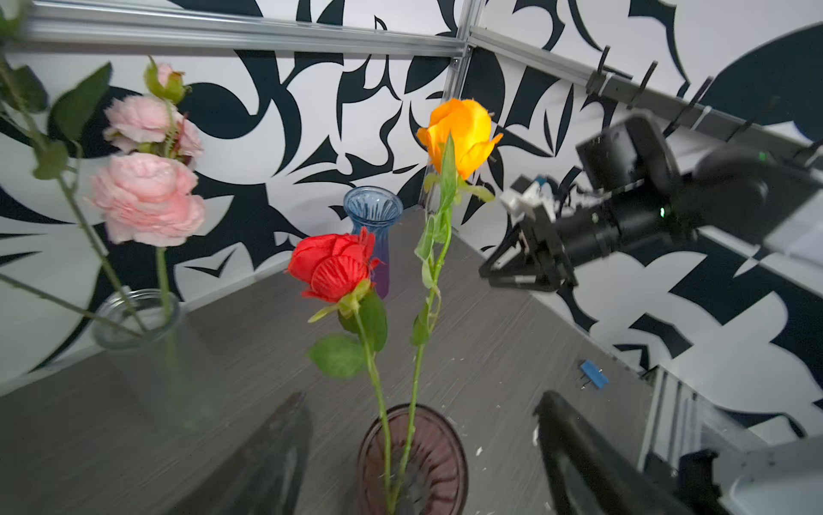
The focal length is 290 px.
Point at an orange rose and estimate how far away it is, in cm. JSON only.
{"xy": [458, 116], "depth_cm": 25.3}
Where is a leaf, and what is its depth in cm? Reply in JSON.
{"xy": [335, 352], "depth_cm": 28.5}
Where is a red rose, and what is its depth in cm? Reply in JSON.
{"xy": [330, 262], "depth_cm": 25.3}
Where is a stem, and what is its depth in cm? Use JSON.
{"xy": [387, 469], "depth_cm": 25.1}
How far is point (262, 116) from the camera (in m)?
0.478
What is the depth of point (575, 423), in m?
0.076
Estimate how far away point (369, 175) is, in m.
0.735
